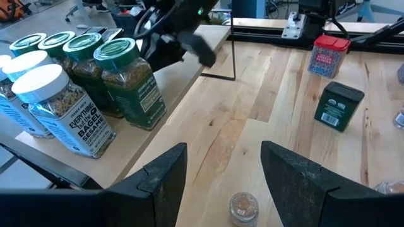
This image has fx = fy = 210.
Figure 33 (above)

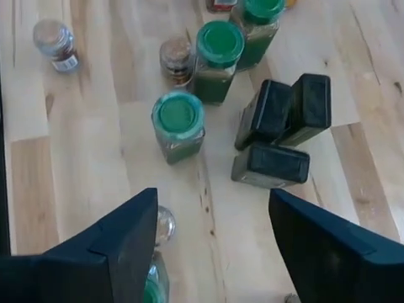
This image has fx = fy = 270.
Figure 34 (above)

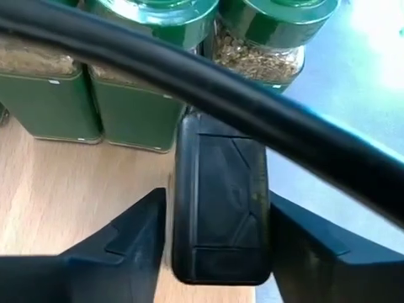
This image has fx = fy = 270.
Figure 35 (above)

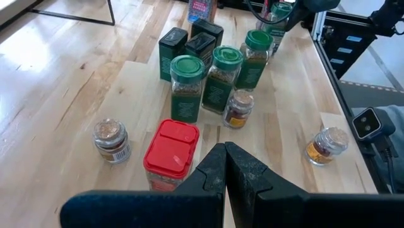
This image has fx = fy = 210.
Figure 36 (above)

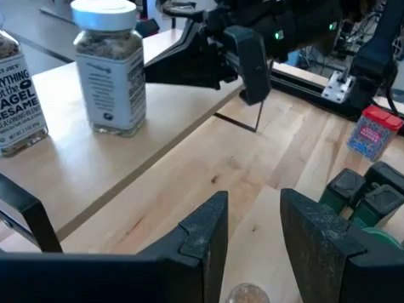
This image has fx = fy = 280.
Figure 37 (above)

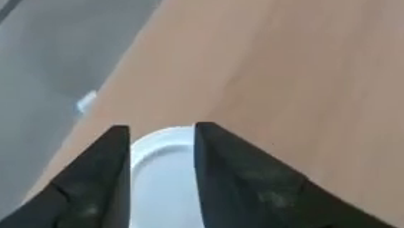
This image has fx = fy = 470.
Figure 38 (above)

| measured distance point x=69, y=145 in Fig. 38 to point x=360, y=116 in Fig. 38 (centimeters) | 16.4 |
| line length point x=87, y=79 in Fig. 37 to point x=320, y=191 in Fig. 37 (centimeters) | 36.7 |
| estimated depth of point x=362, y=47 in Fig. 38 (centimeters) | 28.2 |
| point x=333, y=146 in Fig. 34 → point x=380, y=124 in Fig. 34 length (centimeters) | 7.4 |
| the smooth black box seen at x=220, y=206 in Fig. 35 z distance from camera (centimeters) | 8.4 |
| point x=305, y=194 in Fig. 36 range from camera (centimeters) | 3.5 |
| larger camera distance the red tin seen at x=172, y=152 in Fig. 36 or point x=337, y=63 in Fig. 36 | point x=337, y=63 in Fig. 36 |
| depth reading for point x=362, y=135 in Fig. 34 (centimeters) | 36.6 |
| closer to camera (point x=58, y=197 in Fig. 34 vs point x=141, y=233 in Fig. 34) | point x=141, y=233 in Fig. 34 |
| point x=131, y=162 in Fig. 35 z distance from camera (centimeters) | 16.8 |
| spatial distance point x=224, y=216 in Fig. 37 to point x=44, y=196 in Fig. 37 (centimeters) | 17.1 |
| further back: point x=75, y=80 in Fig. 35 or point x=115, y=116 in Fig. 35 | point x=115, y=116 in Fig. 35 |
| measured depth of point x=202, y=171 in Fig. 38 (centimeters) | 9.8 |
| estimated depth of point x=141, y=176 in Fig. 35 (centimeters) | 16.7 |
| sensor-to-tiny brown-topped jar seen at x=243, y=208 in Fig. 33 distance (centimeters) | 27.0 |
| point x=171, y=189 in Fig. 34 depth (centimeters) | 32.8 |
